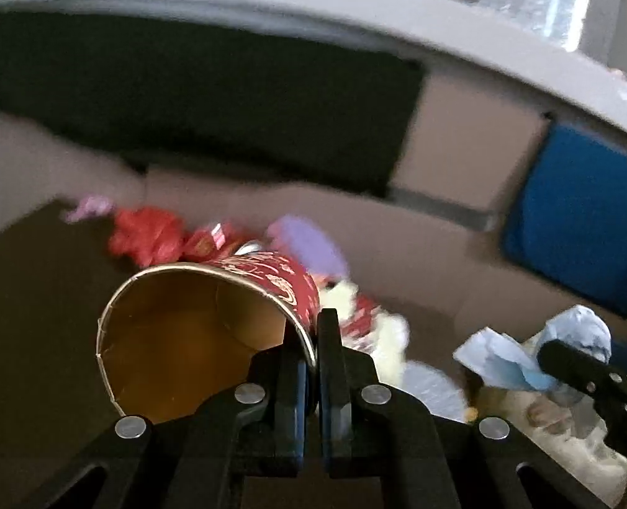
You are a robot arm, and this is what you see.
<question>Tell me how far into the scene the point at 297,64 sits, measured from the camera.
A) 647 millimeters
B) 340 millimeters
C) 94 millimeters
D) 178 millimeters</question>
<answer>B) 340 millimeters</answer>
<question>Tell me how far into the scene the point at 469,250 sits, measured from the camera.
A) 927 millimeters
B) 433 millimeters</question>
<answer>B) 433 millimeters</answer>
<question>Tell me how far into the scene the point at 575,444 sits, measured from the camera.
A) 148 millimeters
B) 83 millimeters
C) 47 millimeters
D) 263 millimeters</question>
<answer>D) 263 millimeters</answer>
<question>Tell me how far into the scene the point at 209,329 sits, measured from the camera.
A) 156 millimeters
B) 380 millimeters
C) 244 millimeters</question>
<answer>A) 156 millimeters</answer>
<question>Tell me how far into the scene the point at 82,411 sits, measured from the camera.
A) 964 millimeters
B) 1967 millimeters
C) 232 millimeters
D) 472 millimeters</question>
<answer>C) 232 millimeters</answer>
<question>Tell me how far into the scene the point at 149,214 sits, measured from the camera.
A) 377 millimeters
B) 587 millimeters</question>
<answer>A) 377 millimeters</answer>
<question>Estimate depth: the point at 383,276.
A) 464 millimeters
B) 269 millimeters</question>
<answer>A) 464 millimeters</answer>
